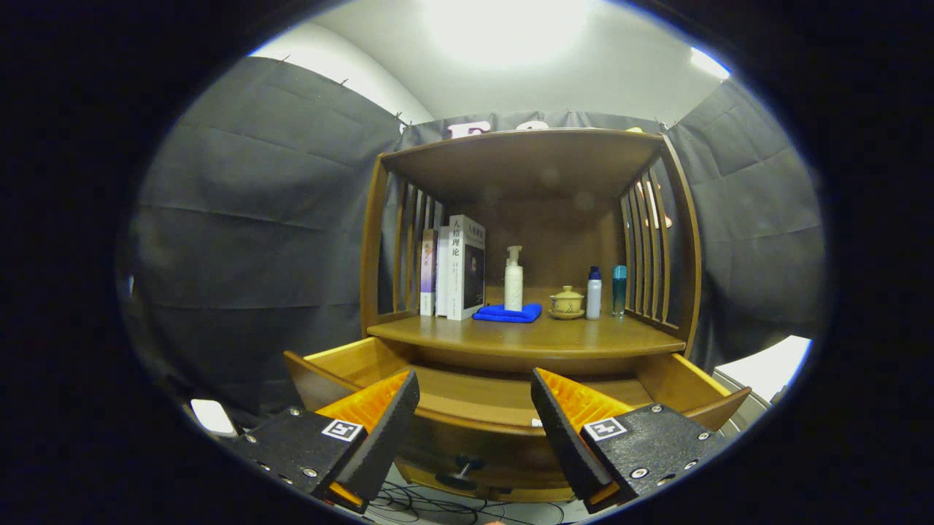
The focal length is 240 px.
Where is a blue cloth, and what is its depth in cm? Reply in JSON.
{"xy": [494, 312], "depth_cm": 52.2}
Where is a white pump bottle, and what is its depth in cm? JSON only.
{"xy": [514, 270], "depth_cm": 55.8}
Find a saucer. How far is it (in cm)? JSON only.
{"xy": [556, 314], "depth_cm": 50.7}
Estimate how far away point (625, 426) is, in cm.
5.5
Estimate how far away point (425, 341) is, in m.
0.353
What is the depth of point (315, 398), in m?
0.223
